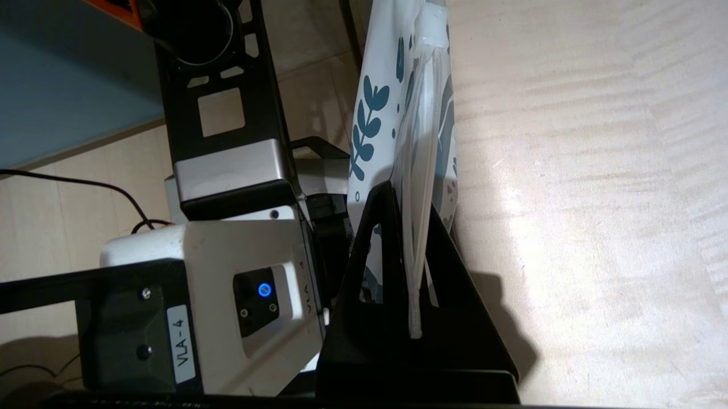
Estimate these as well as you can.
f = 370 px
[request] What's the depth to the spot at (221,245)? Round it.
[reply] Depth: 0.26 m.
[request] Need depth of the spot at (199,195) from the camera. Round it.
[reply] Depth: 0.46 m.
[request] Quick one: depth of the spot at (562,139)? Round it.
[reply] About 0.24 m.
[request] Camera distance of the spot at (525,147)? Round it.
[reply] 0.24 m from the camera.
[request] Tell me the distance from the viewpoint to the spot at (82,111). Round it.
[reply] 1.02 m from the camera.
